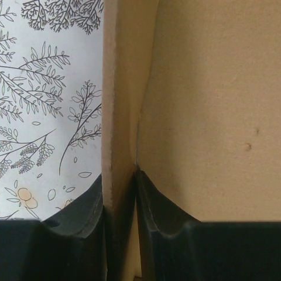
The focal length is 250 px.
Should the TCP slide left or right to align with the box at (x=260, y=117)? right
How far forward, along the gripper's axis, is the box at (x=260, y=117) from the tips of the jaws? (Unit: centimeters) 1.1
